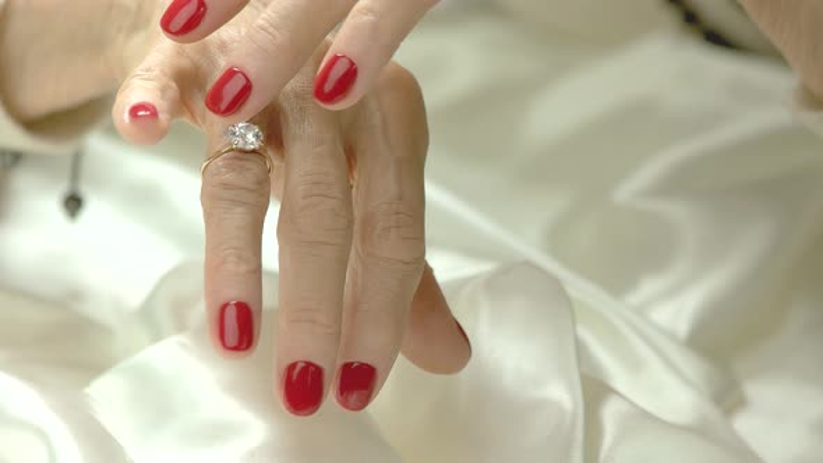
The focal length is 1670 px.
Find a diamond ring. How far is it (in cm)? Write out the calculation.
Position in the image: (242, 144)
Edge pixels: (200, 166), (264, 137)
Span in pixels = √((264 - 200)² + (166 - 137)²) = 70 px
Real span ≈ 2.1 cm
Distance from the camera = focal length · real span / span in pixels = 1670 · 2.1 / 70 = 50.1 cm
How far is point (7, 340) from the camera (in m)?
0.570
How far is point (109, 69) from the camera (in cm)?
57.9
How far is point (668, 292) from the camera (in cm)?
60.9
